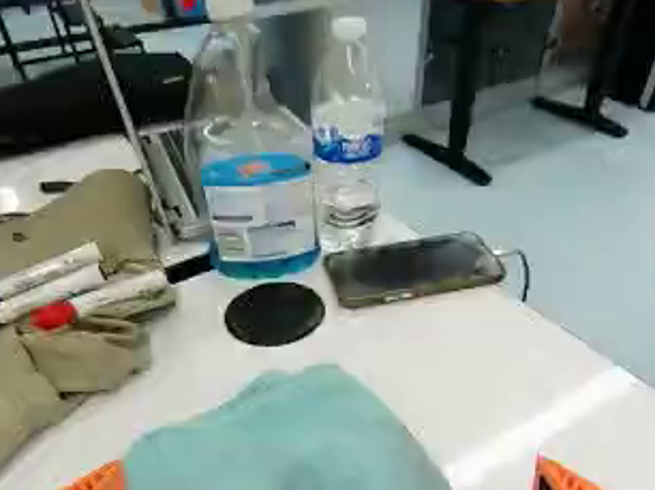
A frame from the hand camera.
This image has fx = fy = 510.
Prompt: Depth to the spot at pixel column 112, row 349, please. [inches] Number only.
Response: 15.1

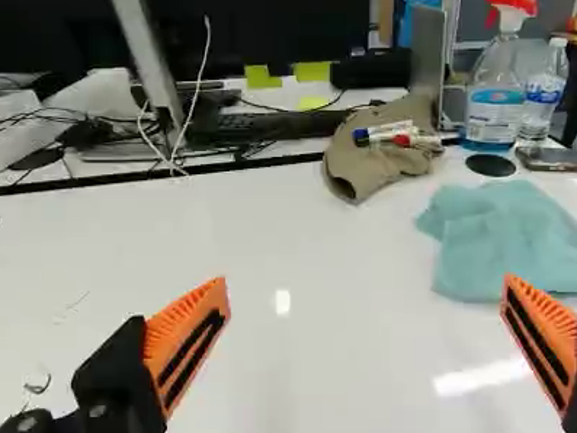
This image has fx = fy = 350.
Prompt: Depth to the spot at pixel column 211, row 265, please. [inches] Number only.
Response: 17.9

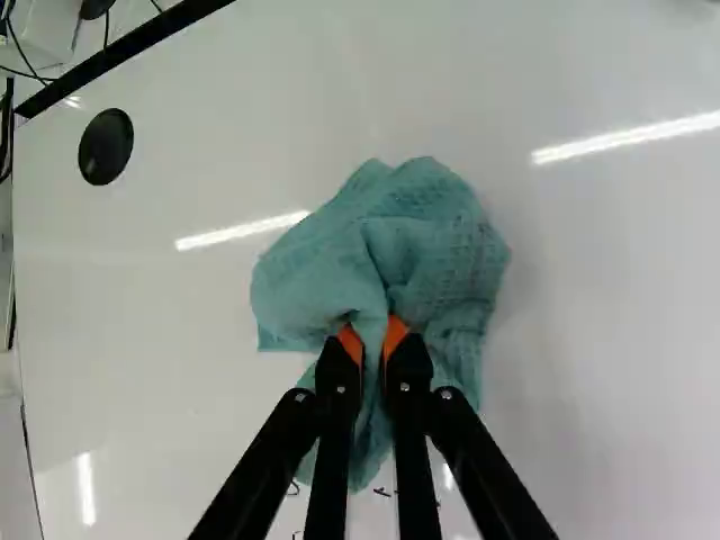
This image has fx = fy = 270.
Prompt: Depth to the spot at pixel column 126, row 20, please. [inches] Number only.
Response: 11.4

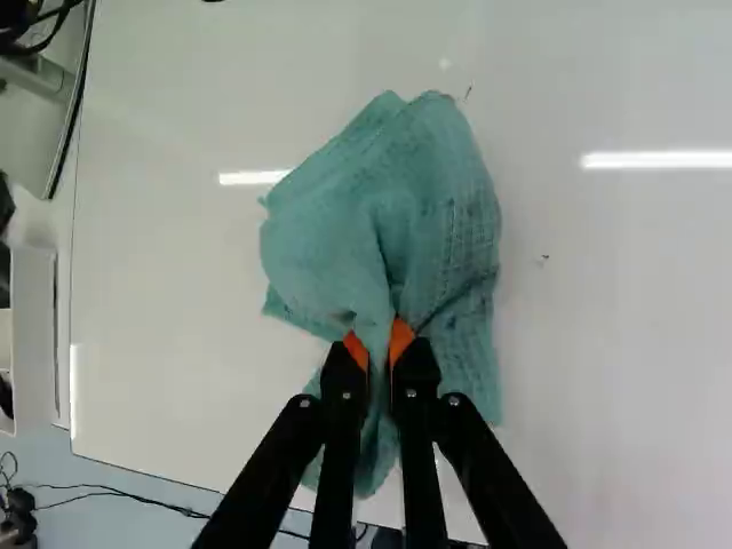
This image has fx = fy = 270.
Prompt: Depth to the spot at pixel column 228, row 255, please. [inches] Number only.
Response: 9.6

